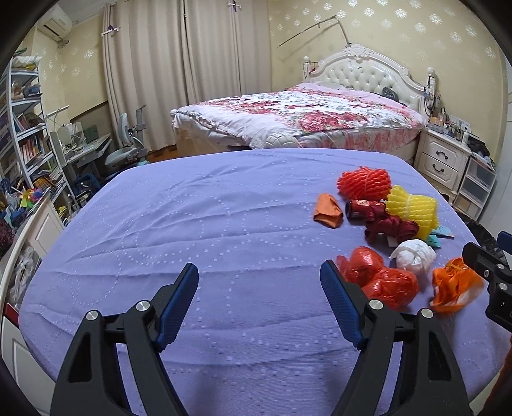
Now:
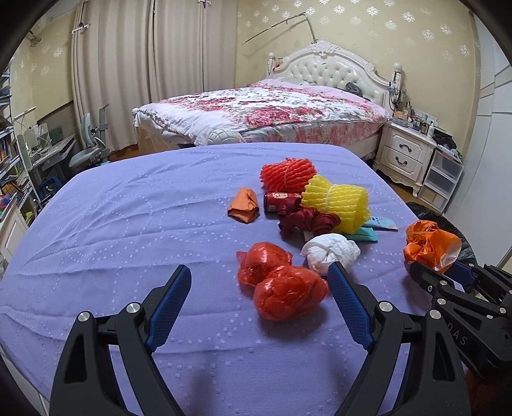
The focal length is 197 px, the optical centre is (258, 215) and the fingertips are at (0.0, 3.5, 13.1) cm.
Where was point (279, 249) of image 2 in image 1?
[376, 253]
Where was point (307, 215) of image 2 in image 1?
[394, 222]
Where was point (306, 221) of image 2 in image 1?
[393, 228]
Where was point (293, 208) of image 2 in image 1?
[381, 215]
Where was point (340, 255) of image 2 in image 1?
[423, 258]
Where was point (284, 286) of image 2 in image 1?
[394, 286]
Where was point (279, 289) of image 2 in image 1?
[390, 288]
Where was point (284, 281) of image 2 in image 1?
[393, 281]
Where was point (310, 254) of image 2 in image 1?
[401, 257]
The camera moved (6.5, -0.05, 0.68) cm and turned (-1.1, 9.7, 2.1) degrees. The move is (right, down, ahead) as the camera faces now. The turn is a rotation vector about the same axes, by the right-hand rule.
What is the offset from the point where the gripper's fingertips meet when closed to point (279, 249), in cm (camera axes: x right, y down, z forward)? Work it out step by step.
Same point in image 1: (376, 253)
Lens distortion: too large to triangulate
Depth by eye ≈ 16.7 cm
Right of the camera = (x - centre x) * depth / focal length = (279 - 258) * 16.7 / 197 = 1.8 cm
Down from the camera = (y - centre y) * depth / focal length = (249 - 215) * 16.7 / 197 = 2.9 cm
Offset = (right, down, depth) - fingertips = (1.8, 2.9, 16.7) - (0.0, 3.5, 13.1) = (1.8, -0.6, 3.6) cm
Between the fingers? no
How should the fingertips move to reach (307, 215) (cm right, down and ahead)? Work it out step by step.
Same point in image 1: (394, 222)
Lens distortion: too large to triangulate
Depth by eye ≈ 18.6 cm
Right of the camera = (x - centre x) * depth / focal length = (307 - 258) * 18.6 / 197 = 4.6 cm
Down from the camera = (y - centre y) * depth / focal length = (215 - 215) * 18.6 / 197 = 0.0 cm
Offset = (right, down, depth) - fingertips = (4.6, 0.0, 18.6) - (0.0, 3.5, 13.1) = (4.6, -3.5, 5.5) cm
Between the fingers? no
